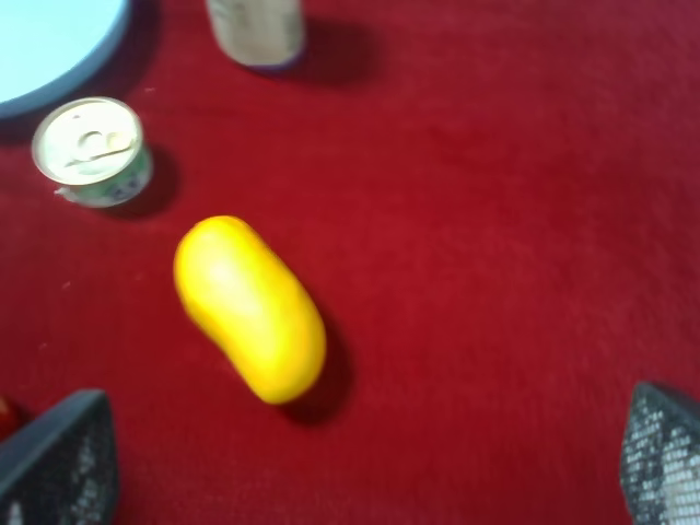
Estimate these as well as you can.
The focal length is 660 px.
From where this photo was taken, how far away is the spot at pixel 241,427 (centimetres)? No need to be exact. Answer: Looks like 38 cm.
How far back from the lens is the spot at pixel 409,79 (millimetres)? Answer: It's about 485 mm away.
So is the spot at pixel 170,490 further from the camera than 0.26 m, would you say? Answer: yep
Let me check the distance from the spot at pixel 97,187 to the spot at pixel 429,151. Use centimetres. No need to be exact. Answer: About 22 cm.
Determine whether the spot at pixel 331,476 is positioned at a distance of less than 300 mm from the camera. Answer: nope
